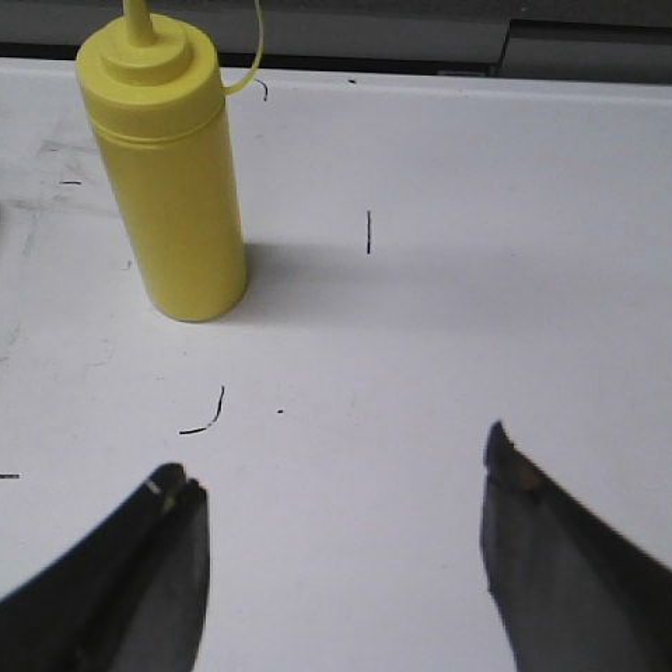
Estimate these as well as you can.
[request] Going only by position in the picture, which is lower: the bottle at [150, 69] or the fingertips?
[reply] The fingertips.
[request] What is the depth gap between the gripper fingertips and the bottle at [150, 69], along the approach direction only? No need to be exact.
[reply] About 8 inches.
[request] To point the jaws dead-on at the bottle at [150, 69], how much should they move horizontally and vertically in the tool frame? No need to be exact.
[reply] Left by 3 inches and up by 3 inches.
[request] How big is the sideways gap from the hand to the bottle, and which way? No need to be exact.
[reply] Left by 3 inches.
